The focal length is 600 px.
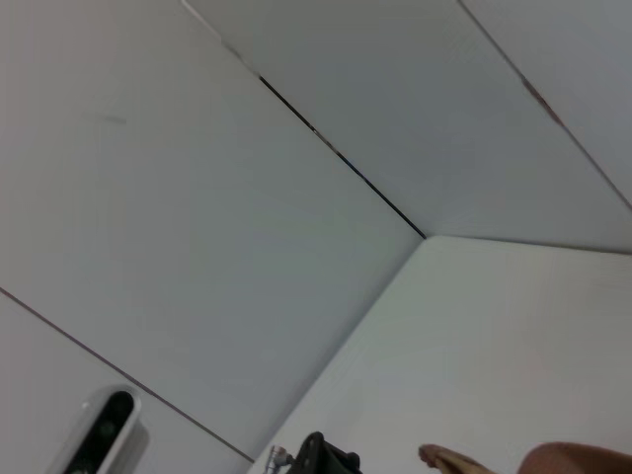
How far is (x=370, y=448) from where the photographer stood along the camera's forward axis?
0.647 m

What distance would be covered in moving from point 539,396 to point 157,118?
531mm

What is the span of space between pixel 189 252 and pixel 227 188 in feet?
0.316

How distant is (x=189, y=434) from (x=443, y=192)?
45.0 cm

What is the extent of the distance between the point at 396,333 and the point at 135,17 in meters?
0.502

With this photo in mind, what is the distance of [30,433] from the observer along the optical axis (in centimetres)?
71.7

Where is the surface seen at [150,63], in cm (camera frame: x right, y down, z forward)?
(-20.9, -21.2, 73.2)

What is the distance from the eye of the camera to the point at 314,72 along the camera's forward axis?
681 mm

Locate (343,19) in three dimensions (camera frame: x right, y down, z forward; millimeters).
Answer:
(19, -204, 560)

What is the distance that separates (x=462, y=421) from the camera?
57.1 cm

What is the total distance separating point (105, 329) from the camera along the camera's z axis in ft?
2.420

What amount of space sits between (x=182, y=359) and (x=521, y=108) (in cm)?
51.8

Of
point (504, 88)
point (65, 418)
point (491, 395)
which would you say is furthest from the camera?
point (65, 418)

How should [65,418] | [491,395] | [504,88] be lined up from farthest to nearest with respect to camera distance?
[65,418], [491,395], [504,88]

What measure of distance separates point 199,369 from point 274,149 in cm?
30.5

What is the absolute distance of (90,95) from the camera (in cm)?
71.1

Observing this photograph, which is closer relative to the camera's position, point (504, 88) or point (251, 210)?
point (504, 88)

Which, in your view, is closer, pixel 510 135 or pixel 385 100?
pixel 510 135

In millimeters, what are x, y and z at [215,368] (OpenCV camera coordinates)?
(-141, 172, 790)

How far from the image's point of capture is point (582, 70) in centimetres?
41.5

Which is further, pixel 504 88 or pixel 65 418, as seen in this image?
pixel 65 418

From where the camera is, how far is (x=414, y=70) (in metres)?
0.544

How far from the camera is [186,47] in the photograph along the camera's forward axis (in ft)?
2.440
